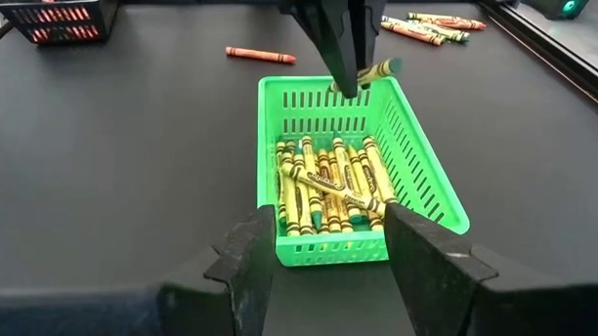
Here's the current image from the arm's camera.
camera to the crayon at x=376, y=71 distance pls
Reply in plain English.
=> Estimated at 199 mm.
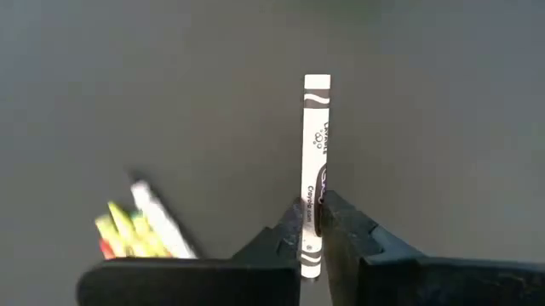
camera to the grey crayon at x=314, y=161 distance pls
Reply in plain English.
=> Estimated at 93 mm.
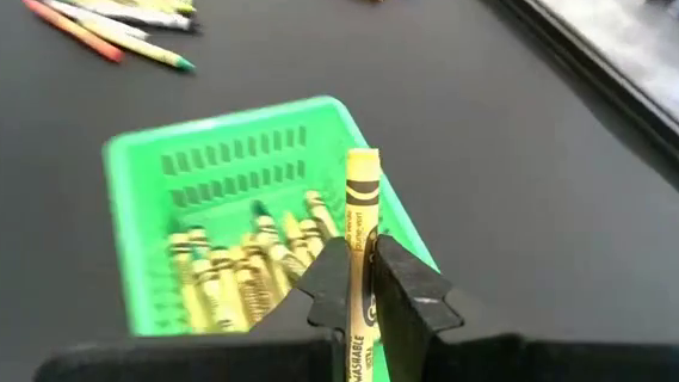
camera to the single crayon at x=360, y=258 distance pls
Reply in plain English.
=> Estimated at 103 mm.
